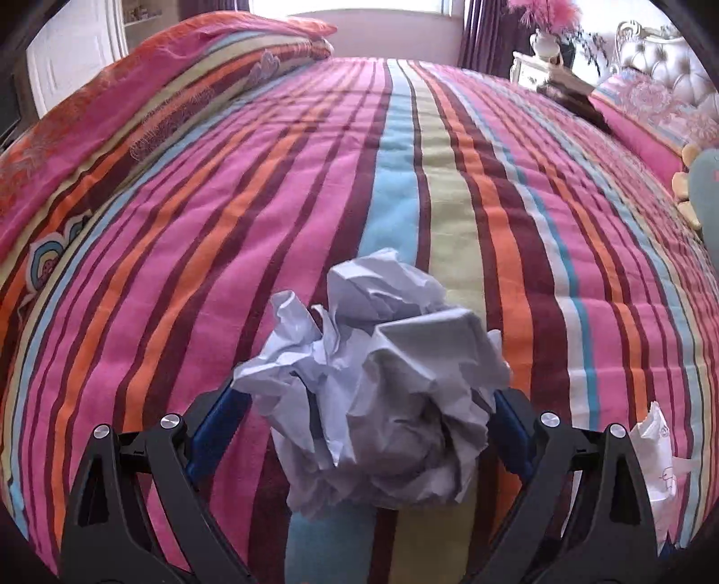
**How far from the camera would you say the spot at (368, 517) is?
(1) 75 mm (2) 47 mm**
(1)

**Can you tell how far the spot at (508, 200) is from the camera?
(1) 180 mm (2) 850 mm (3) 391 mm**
(1)

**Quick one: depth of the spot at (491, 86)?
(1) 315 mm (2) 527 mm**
(2)

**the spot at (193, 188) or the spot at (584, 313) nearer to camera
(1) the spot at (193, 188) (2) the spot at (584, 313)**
(2)

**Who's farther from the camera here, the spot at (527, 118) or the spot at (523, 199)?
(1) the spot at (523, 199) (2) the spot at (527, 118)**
(2)

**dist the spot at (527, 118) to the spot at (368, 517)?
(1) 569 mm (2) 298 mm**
(1)

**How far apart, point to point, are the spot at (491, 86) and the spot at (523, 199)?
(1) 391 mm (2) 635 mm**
(2)

